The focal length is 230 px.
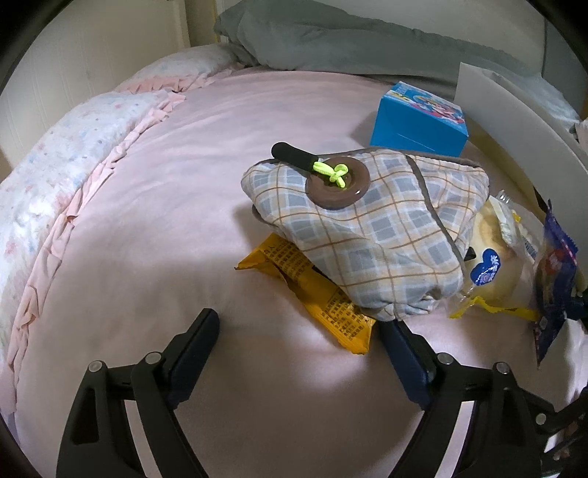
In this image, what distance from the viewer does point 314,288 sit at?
0.102 metres

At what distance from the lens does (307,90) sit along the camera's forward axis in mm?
320

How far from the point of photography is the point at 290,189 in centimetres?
8.9

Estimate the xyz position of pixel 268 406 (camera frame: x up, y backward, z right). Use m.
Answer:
(-0.071, -0.084, -0.013)

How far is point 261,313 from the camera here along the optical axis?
0.365ft

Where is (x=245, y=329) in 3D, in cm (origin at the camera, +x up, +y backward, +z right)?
(-4.0, -10.7, -2.6)

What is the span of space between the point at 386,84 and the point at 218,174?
45.3 cm

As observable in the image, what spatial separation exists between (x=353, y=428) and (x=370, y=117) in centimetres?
31.6

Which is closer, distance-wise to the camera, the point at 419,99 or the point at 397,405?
the point at 397,405

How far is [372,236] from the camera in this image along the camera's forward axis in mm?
79

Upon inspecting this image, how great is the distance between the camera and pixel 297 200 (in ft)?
0.287

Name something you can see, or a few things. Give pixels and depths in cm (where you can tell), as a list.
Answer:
- yellow snack packet (316, 294): 10.1 cm
- neon-green lace (323, 168)
- folded plaid cloth (379, 239): 7.9 cm
- wrapped bun (493, 265)
- grey blanket (331, 37)

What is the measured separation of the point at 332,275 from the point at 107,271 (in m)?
0.164

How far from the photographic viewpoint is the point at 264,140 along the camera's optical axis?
0.695 ft

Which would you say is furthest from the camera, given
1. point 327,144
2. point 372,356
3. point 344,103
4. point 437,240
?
point 344,103

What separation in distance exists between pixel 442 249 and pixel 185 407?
13.4 centimetres

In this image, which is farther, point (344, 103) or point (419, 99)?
point (344, 103)

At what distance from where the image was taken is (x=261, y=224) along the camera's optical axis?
5.74 inches
